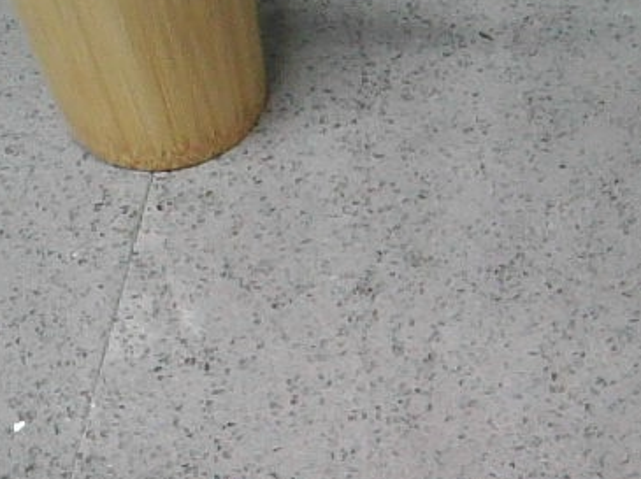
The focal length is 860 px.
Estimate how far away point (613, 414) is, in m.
0.281
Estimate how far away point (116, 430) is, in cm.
27.8
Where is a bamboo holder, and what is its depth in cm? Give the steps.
Location: (137, 39)
Edges: (36, 57), (264, 57)
Size in pixels = 264 - 36 = 228 px
Real size ≈ 7.9 cm
Depth = focal length · real size / size in pixels = 860 · 7.9 / 228 = 29.8 cm
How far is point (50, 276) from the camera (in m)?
0.306
